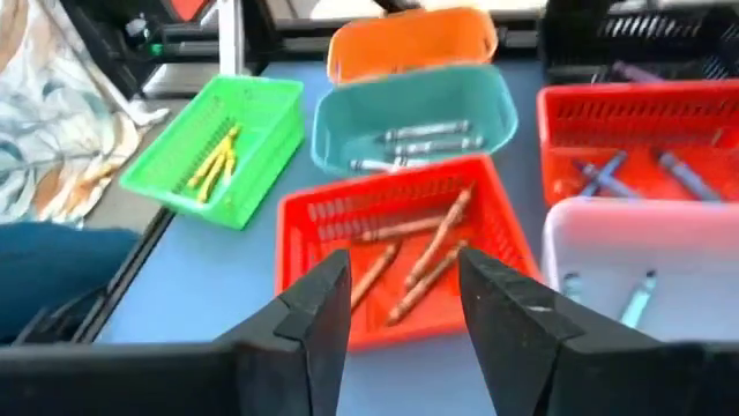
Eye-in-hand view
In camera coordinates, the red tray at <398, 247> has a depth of 11.5 inches.
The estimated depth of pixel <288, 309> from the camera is 2.7 inches.
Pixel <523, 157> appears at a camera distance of 13.1 inches.
